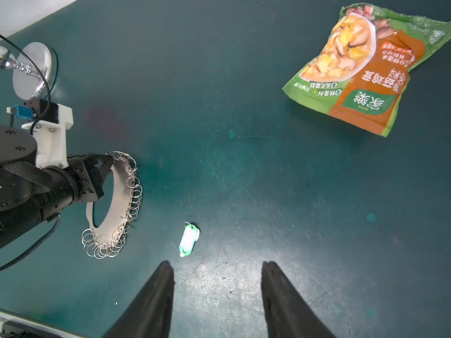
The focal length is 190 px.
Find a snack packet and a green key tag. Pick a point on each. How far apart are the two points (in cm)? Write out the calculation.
Snack packet: at (351, 83), depth ≈ 24.0 cm
Green key tag: at (191, 233), depth ≈ 31.5 cm
Offset across the image ≈ 29.1 cm
Depth offset = 31.5 - 24.0 = 7.5 cm
Total distance = √(offset across the image² + depth offset²) = √(29.1² + 7.5²) = 30.1 cm
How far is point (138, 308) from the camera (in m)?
0.070
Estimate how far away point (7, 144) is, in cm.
18.5
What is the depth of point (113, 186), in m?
0.389
